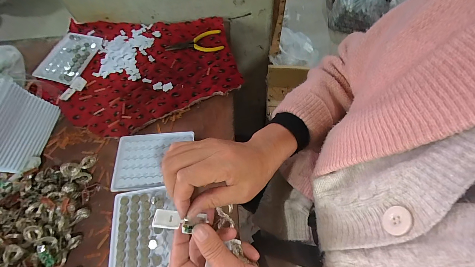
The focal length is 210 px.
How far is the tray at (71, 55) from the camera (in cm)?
46.0
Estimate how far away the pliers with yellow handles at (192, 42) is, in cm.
45.5
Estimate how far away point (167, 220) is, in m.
0.225
